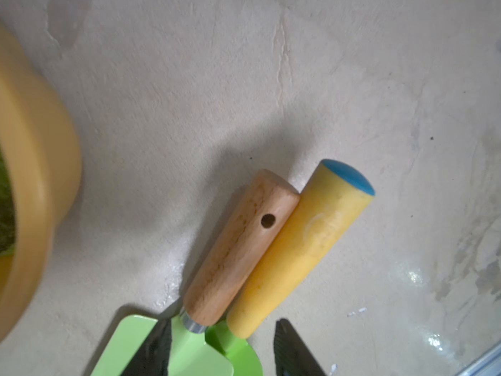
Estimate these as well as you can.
Moving straight along its axis, the tool tip reaches the level of the wooden-handled shovel at x=239, y=242 after 2.4 centimetres.
The side offset from the fingertips to the wooden-handled shovel at x=239, y=242 works out to 0.4 centimetres to the right.
To line up on the wooden-handled shovel at x=239, y=242, the camera view shows the gripper should go up.
